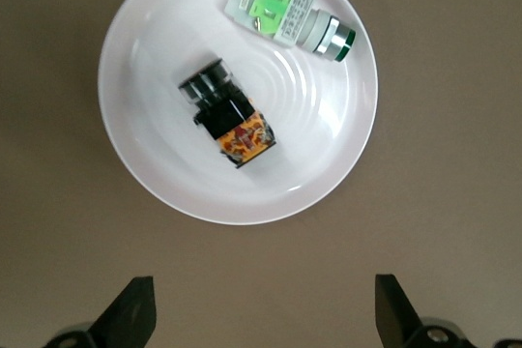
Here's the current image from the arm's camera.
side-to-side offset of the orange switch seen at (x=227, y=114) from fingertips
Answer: Left by 27 millimetres.
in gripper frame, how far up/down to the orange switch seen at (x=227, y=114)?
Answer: Up by 70 millimetres.
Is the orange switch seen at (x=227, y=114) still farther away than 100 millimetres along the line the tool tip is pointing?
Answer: No.
